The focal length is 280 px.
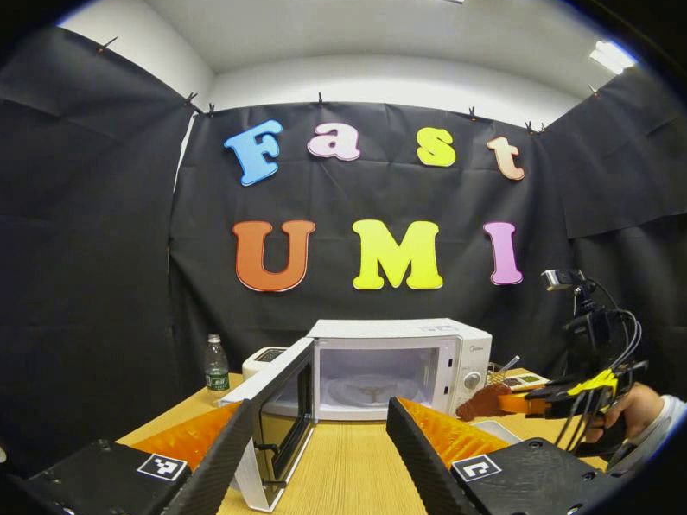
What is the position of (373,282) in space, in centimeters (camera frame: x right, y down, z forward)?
(10.9, 10.2, 97.8)

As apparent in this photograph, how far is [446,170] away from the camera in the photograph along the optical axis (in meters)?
1.085

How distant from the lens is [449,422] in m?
0.103

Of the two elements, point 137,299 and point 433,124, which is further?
point 433,124

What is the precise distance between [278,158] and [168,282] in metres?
0.704

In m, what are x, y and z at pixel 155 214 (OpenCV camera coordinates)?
(-0.671, -0.192, 0.819)

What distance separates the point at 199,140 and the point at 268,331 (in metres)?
0.981

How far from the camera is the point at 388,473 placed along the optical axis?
1.021 ft

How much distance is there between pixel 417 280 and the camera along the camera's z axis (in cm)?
97.6

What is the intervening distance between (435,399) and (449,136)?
1221mm

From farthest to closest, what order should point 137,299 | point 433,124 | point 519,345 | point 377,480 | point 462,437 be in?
point 433,124, point 519,345, point 137,299, point 377,480, point 462,437

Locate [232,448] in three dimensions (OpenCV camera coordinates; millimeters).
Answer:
(-49, 97, 88)

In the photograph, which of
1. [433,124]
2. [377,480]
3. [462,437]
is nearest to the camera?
[462,437]

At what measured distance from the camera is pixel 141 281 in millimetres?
741

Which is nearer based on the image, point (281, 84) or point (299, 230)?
point (299, 230)

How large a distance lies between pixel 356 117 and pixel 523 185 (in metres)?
0.839

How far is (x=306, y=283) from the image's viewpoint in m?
0.965

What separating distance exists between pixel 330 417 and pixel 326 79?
1.640 metres

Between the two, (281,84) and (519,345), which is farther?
(281,84)

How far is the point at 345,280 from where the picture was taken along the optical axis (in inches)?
38.44

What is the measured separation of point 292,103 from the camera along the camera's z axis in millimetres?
1115

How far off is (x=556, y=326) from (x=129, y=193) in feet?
5.845

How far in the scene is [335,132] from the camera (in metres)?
1.098
